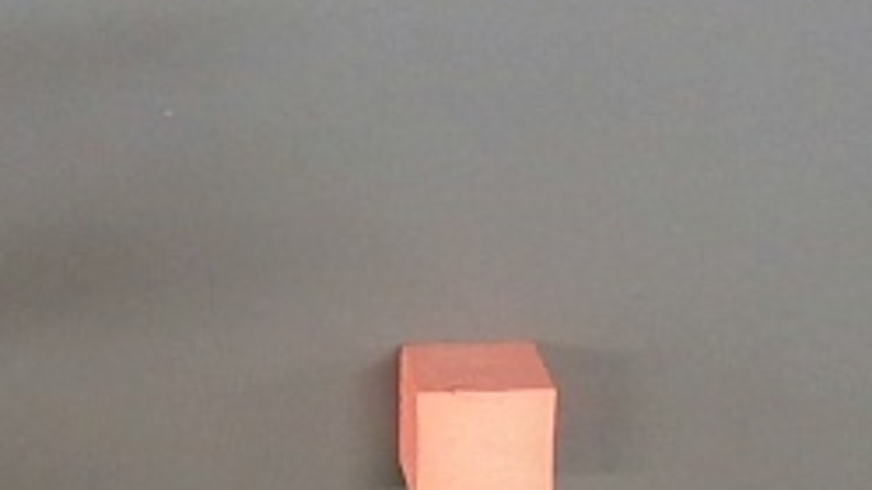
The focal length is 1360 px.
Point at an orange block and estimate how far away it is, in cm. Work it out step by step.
Position in the image: (478, 404)
Edges: (400, 430), (551, 430)
Size in pixels = 551 - 400 = 151 px
Physical size ≈ 6.6 cm
Depth = focal length × physical size / size in pixels = 1360 × 6.6 / 151 = 59.4 cm
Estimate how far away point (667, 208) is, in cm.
63.5
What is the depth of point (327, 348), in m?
0.65
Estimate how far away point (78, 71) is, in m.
0.62
